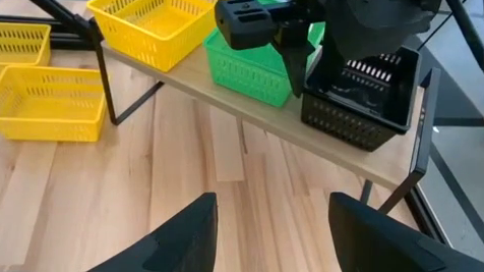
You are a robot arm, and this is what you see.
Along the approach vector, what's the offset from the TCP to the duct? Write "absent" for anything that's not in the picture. absent
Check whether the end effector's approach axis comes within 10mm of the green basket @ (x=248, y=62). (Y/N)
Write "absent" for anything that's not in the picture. N
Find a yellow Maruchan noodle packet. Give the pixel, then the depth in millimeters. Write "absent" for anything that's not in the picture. absent
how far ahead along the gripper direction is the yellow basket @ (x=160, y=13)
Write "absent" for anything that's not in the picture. approx. 416mm
